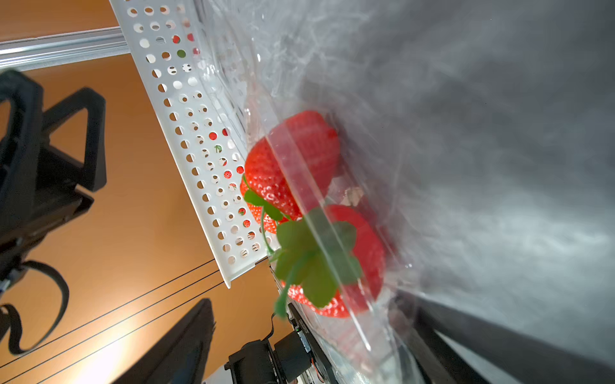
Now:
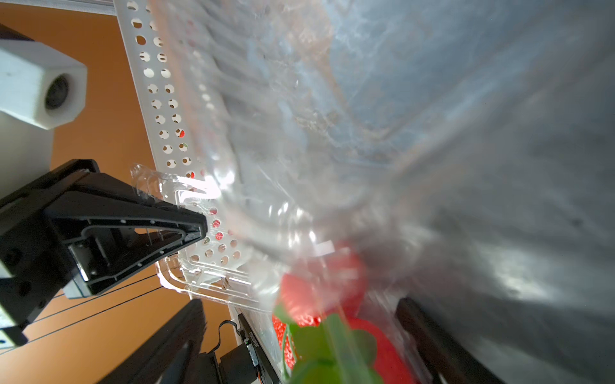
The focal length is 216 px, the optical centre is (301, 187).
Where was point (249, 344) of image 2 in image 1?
[300, 331]
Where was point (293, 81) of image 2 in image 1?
[264, 14]
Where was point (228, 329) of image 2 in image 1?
[283, 320]
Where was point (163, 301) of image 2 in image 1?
[223, 297]
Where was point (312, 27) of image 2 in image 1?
out of view
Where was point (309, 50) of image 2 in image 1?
out of view
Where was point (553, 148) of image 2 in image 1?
out of view
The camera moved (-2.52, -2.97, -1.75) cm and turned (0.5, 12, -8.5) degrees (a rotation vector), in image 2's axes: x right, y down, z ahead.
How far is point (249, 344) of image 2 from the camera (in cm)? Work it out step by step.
Same point in image 1: (300, 331)
Lens distortion: small, but non-square pixels can throw off triangulation
Estimated depth ≈ 41.4 cm
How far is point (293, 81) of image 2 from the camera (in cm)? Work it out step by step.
Same point in image 1: (264, 14)
Lens distortion: small, but non-square pixels can throw off triangulation
Estimated depth ≈ 12.6 cm
